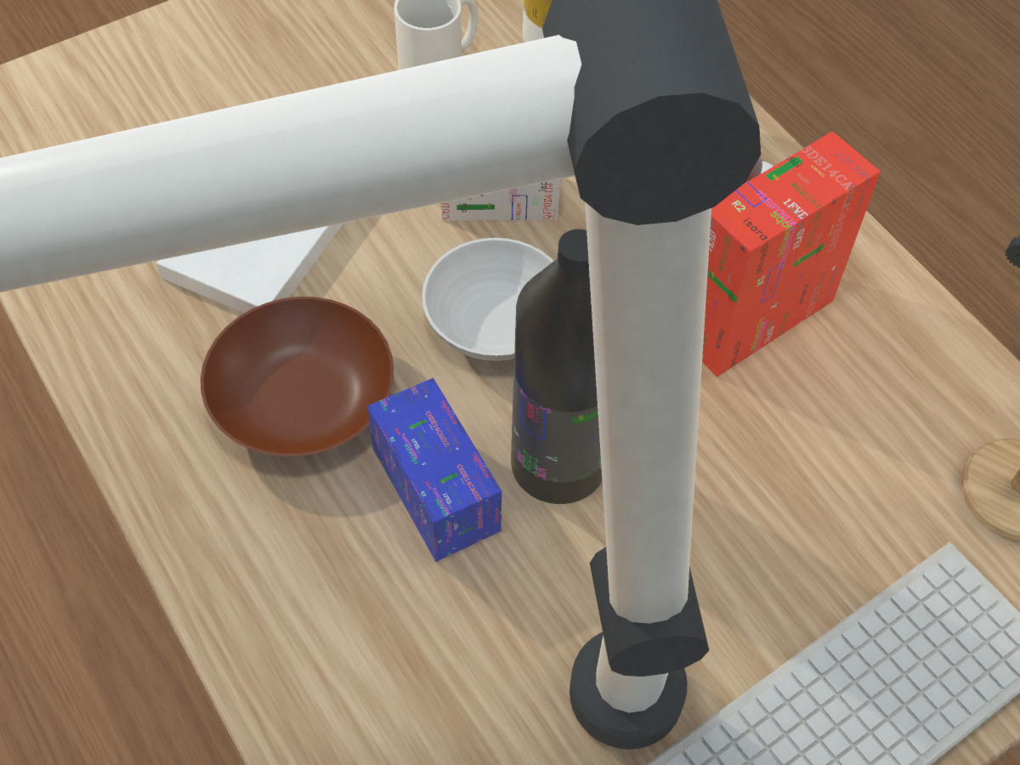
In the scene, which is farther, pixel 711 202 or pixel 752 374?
pixel 752 374

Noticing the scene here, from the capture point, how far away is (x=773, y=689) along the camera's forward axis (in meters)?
1.082

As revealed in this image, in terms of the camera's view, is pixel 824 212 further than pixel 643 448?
Yes

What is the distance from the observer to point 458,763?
1.062m

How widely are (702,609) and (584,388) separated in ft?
0.788

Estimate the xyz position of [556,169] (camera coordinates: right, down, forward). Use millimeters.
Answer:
(18, -82, 514)

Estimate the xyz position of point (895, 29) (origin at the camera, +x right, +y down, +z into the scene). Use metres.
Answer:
(0.828, -0.758, 2.859)

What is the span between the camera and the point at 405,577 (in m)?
1.150

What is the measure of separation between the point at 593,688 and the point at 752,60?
6.612 ft

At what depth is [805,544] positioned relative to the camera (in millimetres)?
1174

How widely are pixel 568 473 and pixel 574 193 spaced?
14.66 inches

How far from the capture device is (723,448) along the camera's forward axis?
4.024 ft

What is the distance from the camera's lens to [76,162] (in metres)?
0.532

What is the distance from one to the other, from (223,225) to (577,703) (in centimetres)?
63.9

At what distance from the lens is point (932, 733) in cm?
106.4

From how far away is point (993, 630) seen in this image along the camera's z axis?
1.114 metres

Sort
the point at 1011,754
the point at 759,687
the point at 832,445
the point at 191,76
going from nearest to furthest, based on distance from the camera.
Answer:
the point at 759,687 → the point at 832,445 → the point at 191,76 → the point at 1011,754
